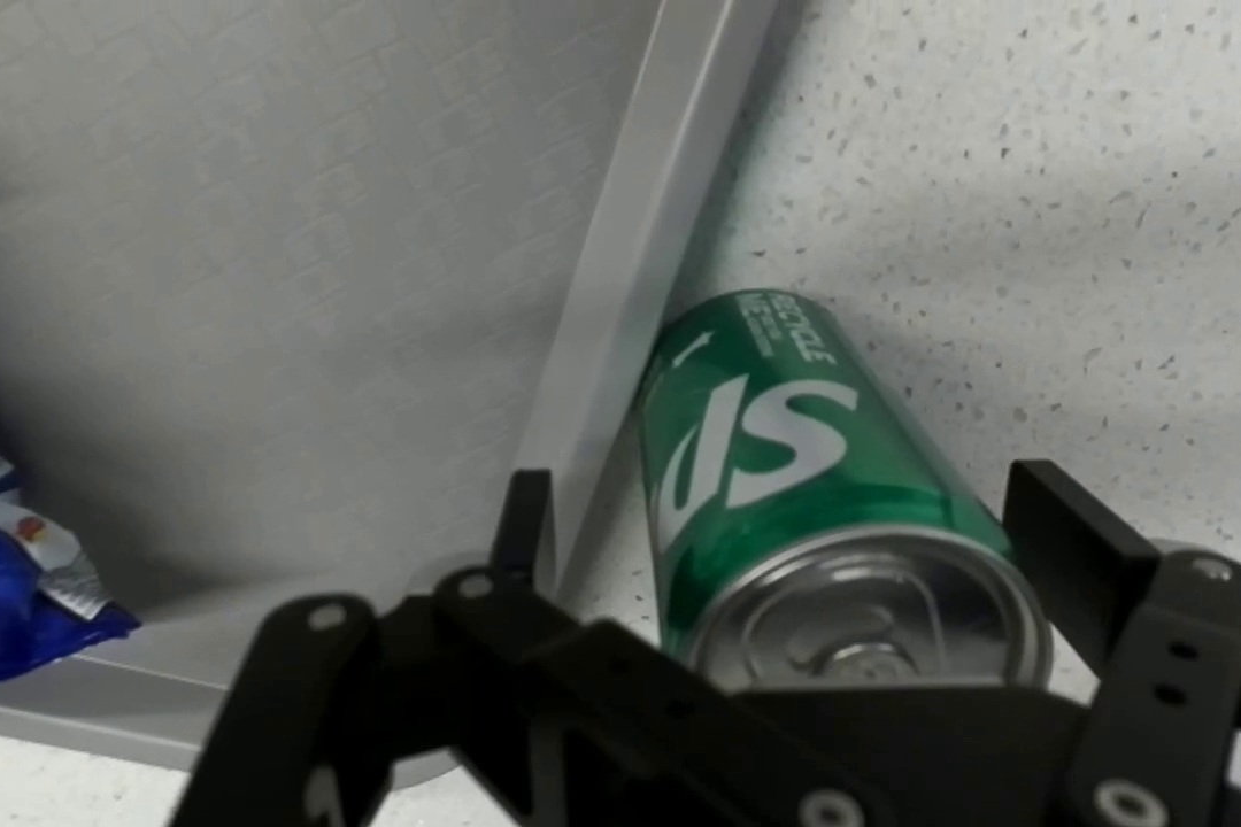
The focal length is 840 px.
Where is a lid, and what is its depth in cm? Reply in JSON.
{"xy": [886, 604], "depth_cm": 12.4}
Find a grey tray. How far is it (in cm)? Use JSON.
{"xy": [330, 219], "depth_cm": 19.0}
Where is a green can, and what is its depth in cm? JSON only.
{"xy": [840, 581], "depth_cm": 12.1}
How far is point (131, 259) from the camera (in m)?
0.193
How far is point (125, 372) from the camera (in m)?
0.205
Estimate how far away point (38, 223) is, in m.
0.188
